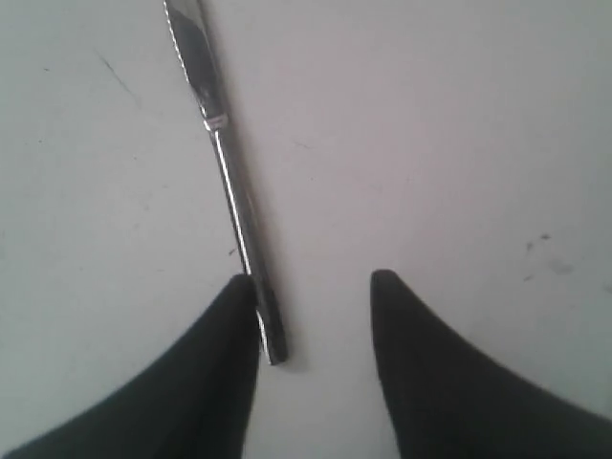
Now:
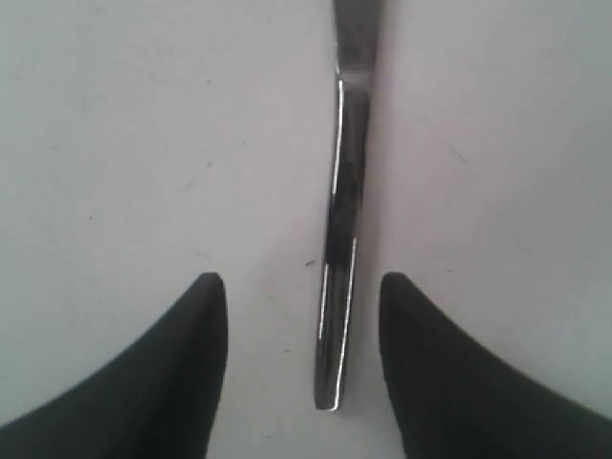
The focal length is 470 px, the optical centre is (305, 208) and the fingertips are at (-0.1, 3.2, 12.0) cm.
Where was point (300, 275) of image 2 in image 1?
[226, 263]
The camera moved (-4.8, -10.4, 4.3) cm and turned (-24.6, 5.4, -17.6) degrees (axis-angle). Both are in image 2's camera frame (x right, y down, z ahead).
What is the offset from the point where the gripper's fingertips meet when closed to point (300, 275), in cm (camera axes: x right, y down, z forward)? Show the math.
Match in image 1: (226, 263)
Lens distortion: small
With the camera's turn undone = (226, 263) rotated by (24.6, -5.4, 17.6) degrees = (193, 21)
Disparity in y = 21 − 275 = -254 px
Pixels from centre = 21 − 208 = -187 px
Depth = (focal length × move down − pixels from centre × move ahead) / disparity = (470 × (-10.4) − (-187) × 4.3) / (-254) = (-4888 − (-804.1)) / (-254) = -4083.9 / (-254) = 16.1 cm
Right of the camera = (x − centre x) × depth / focal length = (300 − 305) × 16.1 / 470 = -0.2 cm
Down from the camera = (y − centre y) × depth / focal length = (275 − 208) × 16.1 / 470 = 2.3 cm
Offset = (right, down, depth) − fingertips = (-0.2, 2.3, 16.1) − (-0.1, 3.2, 12.0) = (-0.1, -0.9, 4.1) cm
If I closed now, would that point be between the fingertips? no
